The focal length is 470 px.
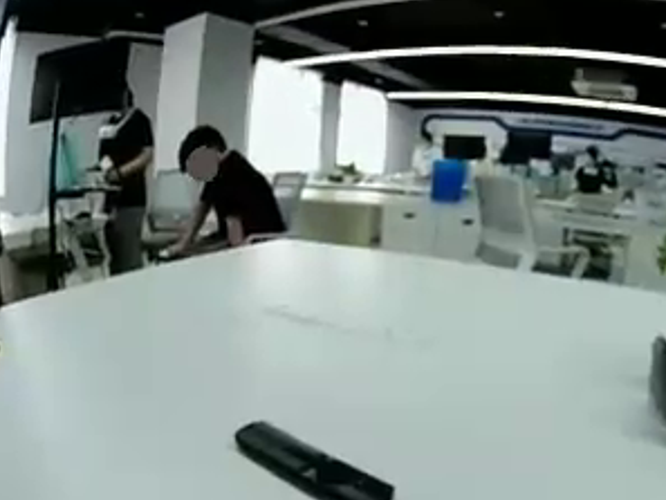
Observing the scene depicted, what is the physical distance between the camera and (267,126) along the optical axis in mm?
5242

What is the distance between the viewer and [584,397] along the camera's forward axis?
0.442 meters

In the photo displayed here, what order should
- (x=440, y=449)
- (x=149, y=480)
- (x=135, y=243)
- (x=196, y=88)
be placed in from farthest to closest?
(x=196, y=88)
(x=135, y=243)
(x=440, y=449)
(x=149, y=480)

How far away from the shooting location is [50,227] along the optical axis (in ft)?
5.827

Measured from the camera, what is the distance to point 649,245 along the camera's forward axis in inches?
86.76

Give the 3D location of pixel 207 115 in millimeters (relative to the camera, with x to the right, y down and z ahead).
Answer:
(-1151, -1187, 4003)

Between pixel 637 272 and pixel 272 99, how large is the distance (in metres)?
4.265

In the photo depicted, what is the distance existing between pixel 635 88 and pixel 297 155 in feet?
13.085

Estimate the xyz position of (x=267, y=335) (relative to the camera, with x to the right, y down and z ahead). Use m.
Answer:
(-0.093, 0.116, 0.649)

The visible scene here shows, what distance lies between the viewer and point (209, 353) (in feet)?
1.908

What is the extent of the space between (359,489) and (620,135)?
211.78 inches

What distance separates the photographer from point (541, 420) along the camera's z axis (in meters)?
0.405

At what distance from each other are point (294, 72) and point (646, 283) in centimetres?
448.0

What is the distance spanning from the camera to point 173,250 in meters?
2.608

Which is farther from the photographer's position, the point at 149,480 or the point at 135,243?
the point at 135,243

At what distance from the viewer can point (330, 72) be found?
18.157 ft

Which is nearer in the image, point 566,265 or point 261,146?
point 566,265

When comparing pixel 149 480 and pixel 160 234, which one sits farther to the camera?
pixel 160 234

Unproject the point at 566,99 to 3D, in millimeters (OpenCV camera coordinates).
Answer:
(2524, -1765, 4671)

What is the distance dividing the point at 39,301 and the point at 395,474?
776mm

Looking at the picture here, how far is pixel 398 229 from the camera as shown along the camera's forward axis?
2.984 metres

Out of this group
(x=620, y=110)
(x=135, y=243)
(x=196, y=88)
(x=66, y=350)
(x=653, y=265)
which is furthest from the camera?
(x=620, y=110)

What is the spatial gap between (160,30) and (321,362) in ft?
15.095
